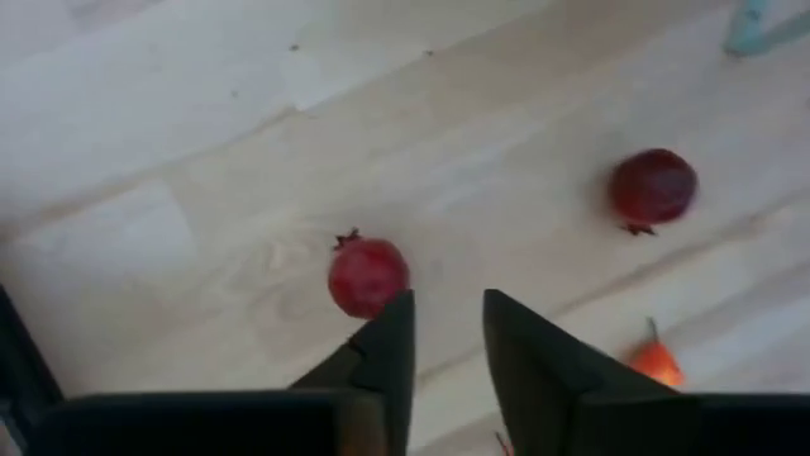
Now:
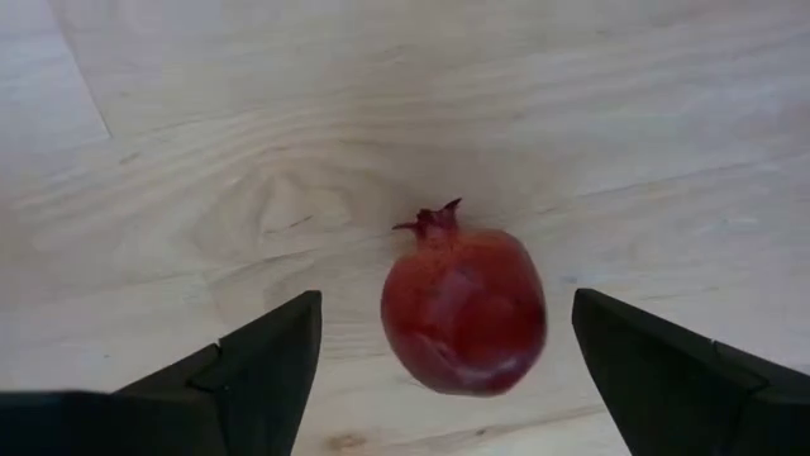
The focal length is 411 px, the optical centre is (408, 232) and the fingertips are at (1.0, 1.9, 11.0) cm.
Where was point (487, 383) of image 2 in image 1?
[374, 297]
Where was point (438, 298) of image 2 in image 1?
[349, 266]
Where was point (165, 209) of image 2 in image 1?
[220, 270]
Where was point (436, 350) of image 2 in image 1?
[347, 287]
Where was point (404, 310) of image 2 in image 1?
[336, 275]
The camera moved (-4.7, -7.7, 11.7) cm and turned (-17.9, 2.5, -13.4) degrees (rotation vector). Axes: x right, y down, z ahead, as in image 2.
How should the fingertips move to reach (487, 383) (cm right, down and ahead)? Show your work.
Same point in image 1: (374, 297)
Lens distortion: small
Without the rotation = (374, 297) rotated by (17.9, -2.5, 13.4) degrees = (357, 157)
Disparity in y = 157 - 383 = -226 px
Pixels from centre = 157 - 232 = -75 px
Depth = (focal length * move down - pixels from centre * move ahead) / disparity = (411 * (-7.7) - (-75) * 11.7) / (-226) = (-3164.7 - (-877.5)) / (-226) = -2287.2 / (-226) = 10.1 cm
Right of the camera = (x - centre x) * depth / focal length = (487 - 408) * 10.1 / 411 = 1.9 cm
Down from the camera = (y - centre y) * depth / focal length = (383 - 232) * 10.1 / 411 = 3.7 cm
Offset = (right, down, depth) - fingertips = (1.9, 3.7, 10.1) - (1.0, 1.9, 11.0) = (0.9, 1.8, -0.9) cm
Between the fingers? maybe
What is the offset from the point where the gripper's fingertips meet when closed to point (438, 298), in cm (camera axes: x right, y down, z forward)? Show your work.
Same point in image 1: (349, 266)
Lens distortion: small
Without the rotation = (349, 266) rotated by (17.9, -2.5, 13.4) degrees = (338, 119)
Disparity in y = 119 - 298 = -179 px
Pixels from centre = 119 - 232 = -113 px
Depth = (focal length * move down - pixels from centre * move ahead) / disparity = (411 * (-7.7) - (-113) * 11.7) / (-179) = (-3164.7 - (-1322.1)) / (-179) = -1842.6 / (-179) = 10.3 cm
Right of the camera = (x - centre x) * depth / focal length = (438 - 408) * 10.3 / 411 = 0.8 cm
Down from the camera = (y - centre y) * depth / focal length = (298 - 232) * 10.3 / 411 = 1.7 cm
Offset = (right, down, depth) - fingertips = (0.8, 1.7, 10.3) - (1.0, 1.9, 11.0) = (-0.2, -0.2, -0.7) cm
Between the fingers? yes
